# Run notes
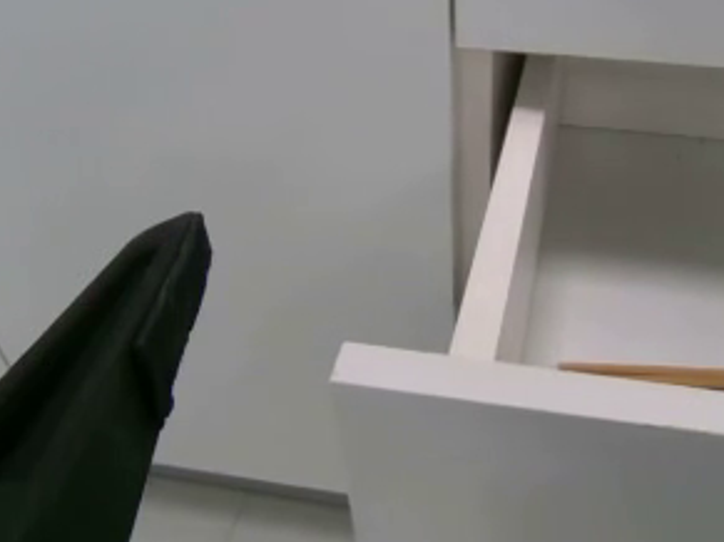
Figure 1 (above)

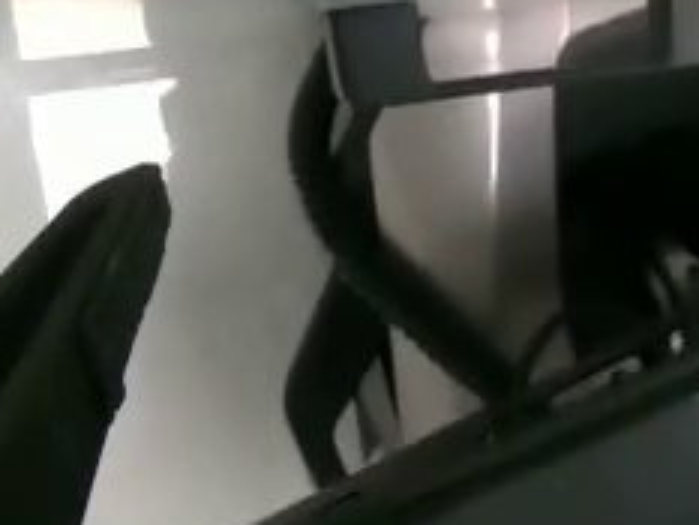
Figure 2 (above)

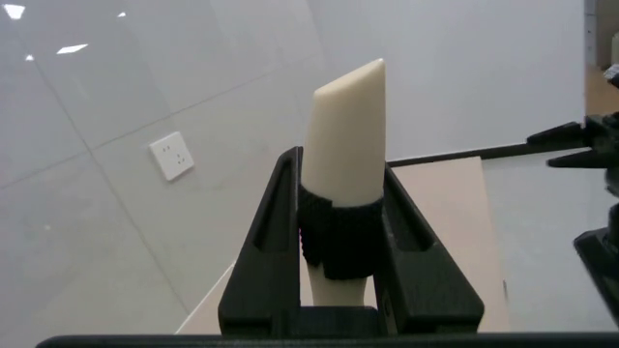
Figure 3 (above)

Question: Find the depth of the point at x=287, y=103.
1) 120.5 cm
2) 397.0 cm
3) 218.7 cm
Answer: 1

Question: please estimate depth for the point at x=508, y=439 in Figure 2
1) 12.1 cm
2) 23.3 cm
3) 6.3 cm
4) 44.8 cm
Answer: 2

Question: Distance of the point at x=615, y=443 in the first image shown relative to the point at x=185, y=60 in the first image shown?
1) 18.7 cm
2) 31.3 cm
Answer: 2

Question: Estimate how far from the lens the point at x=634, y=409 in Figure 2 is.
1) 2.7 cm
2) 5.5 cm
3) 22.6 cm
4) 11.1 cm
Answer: 3

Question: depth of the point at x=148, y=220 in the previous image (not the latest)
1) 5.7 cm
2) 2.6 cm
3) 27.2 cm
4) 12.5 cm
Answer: 4

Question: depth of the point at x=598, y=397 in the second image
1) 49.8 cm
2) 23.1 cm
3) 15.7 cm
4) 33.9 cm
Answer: 2

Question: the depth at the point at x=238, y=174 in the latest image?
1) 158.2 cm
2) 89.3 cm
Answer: 2

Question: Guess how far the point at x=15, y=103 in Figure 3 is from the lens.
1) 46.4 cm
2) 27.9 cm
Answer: 1

